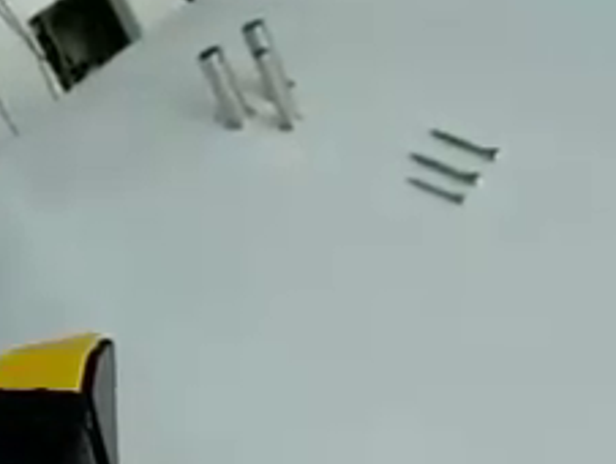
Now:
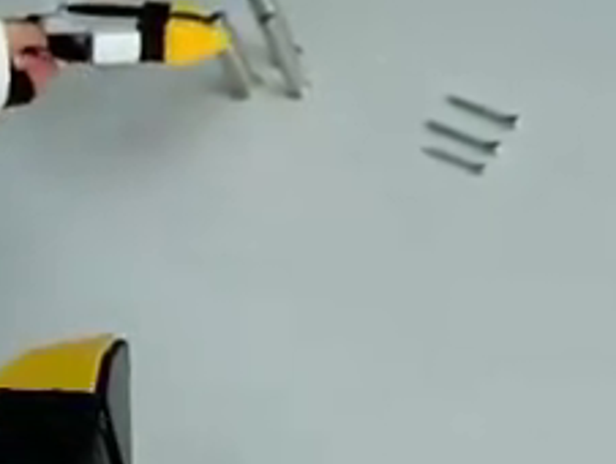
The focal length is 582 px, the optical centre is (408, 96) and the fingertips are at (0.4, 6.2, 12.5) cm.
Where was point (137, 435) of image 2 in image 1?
[122, 433]
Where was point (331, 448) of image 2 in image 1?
[314, 462]
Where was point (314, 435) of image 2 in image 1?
[299, 449]
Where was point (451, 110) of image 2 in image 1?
[434, 143]
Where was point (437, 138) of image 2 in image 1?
[420, 169]
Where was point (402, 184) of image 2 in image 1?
[385, 214]
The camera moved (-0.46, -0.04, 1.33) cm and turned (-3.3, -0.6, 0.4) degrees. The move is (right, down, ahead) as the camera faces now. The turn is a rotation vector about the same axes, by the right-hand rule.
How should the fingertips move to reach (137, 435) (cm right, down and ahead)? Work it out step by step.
Same point in image 1: (122, 433)
Lens distortion: too large to triangulate
Depth by eye ≈ 21.2 cm
Right of the camera ≈ -12.4 cm
Down from the camera ≈ 15.5 cm
Offset = (right, down, depth) − fingertips = (-12.4, 15.5, 21.2) − (0.4, 6.2, 12.5) = (-12.8, 9.3, 8.7) cm
Between the fingers? no
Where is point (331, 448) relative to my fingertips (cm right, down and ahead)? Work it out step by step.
Same point in image 1: (314, 462)
Lens distortion: too large to triangulate
Depth by eye ≈ 19.4 cm
Right of the camera ≈ -3.0 cm
Down from the camera ≈ 13.6 cm
Offset = (right, down, depth) − fingertips = (-3.0, 13.6, 19.4) − (0.4, 6.2, 12.5) = (-3.4, 7.4, 6.9) cm
Between the fingers? no
